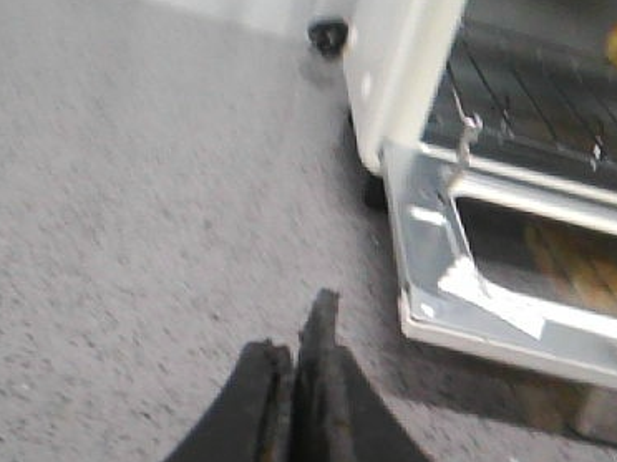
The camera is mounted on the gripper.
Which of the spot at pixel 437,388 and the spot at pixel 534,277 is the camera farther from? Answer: spot at pixel 534,277
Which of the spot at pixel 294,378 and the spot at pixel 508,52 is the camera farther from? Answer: spot at pixel 508,52
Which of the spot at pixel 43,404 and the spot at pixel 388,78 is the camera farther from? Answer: spot at pixel 388,78
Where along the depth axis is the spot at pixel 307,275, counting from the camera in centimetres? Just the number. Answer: 35.3
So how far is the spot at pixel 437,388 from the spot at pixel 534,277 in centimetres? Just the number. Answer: 13.5
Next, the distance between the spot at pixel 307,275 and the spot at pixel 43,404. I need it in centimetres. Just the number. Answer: 14.1
